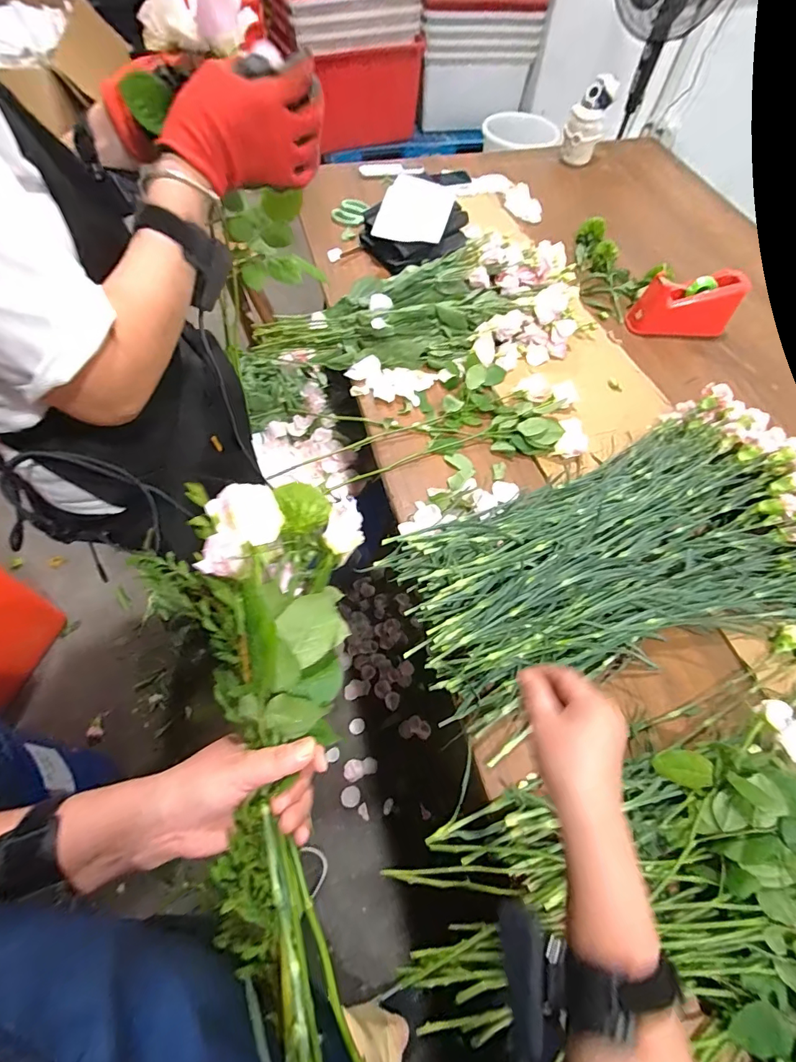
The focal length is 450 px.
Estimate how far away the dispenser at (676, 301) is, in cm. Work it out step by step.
Edges: (632, 304), (740, 304)
Physical span ≈ 23.1 cm
Span in pixels = 740 - 632 = 108 px
Depth = focal length · physical span / span in pixels = 450 · 23.1 / 108 = 96.2 cm
